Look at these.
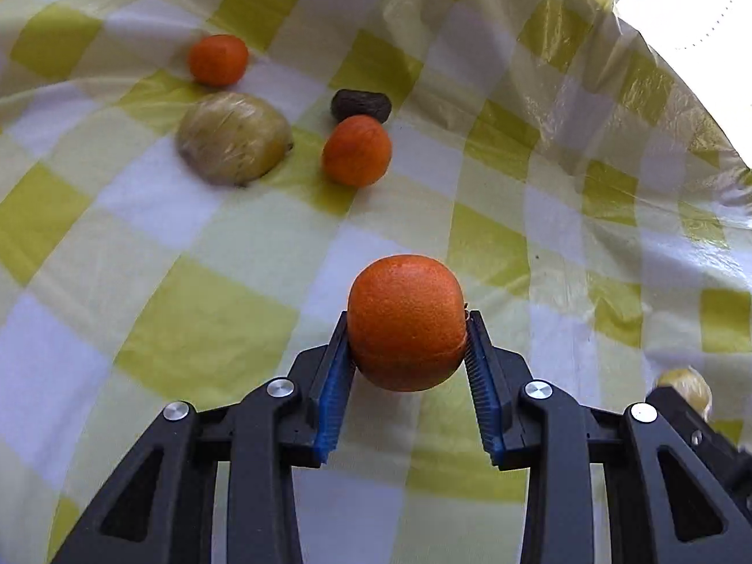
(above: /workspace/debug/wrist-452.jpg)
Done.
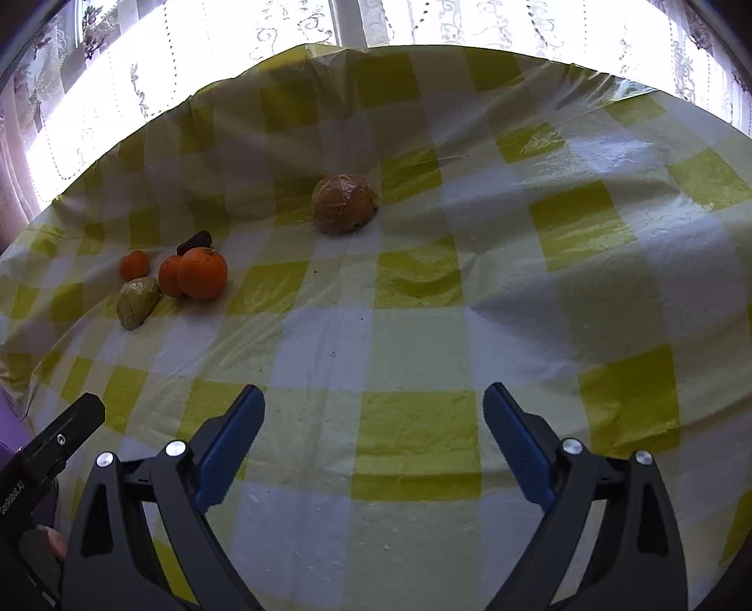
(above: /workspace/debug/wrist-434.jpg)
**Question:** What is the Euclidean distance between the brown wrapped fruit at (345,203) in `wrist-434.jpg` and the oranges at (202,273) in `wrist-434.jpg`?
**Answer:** 5.0in.

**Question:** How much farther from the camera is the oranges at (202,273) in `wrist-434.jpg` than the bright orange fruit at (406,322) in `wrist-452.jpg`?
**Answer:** 3.8in.

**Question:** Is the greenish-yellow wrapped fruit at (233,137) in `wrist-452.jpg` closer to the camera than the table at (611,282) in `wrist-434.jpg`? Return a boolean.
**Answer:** False

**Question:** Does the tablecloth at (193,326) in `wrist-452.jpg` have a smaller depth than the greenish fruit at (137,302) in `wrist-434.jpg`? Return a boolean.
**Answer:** True

